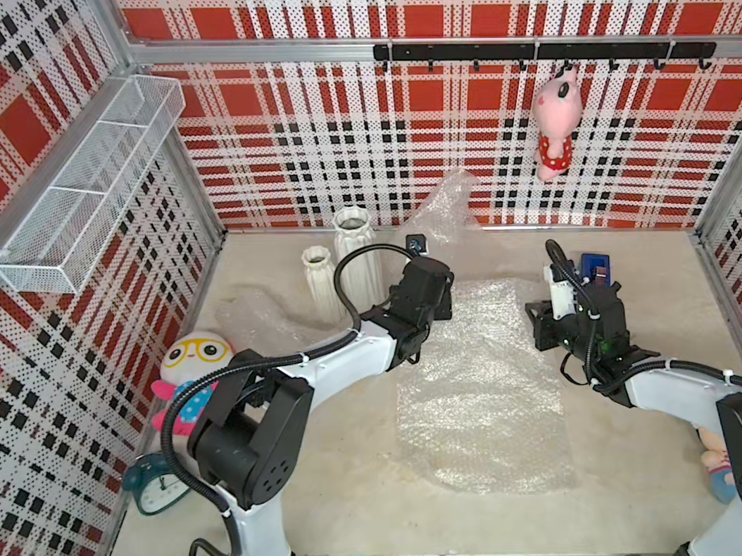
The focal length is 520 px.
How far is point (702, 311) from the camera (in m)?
1.09
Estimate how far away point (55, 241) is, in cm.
70.4
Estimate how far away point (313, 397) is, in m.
0.50
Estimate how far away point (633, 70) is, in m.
0.97
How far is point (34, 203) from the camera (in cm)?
68.1
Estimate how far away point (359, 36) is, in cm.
91.4
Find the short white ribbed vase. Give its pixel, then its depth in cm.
(318, 260), 96.0 cm
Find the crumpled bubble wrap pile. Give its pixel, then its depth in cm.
(450, 225), 119.3 cm
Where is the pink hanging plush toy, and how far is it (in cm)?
(557, 103), 91.7 cm
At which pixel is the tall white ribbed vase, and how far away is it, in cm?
(352, 222), 97.0 cm
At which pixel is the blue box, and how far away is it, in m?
(599, 268), 1.072 m
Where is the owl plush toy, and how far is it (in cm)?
(196, 355), 93.1 cm
